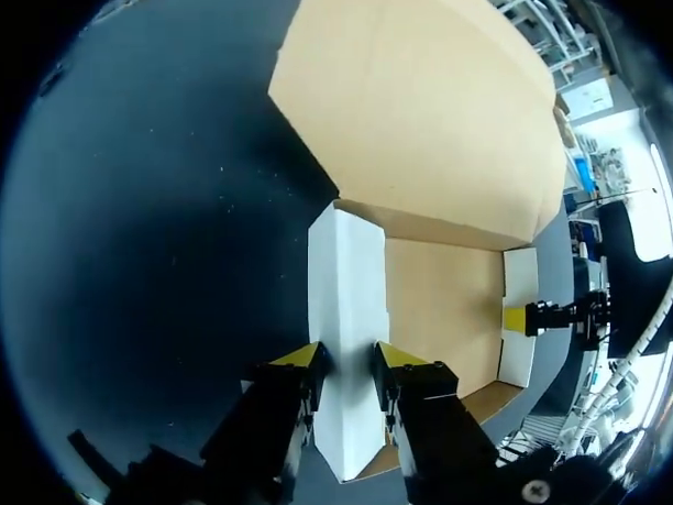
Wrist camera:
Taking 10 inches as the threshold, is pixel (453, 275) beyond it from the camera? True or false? false
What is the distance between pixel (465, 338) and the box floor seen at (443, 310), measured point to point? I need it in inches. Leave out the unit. 1.6
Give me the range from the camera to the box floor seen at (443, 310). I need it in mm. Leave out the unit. 158
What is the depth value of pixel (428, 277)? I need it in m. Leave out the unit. 0.156
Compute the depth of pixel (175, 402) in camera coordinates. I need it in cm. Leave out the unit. 8.6
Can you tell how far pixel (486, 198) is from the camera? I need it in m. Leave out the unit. 0.126
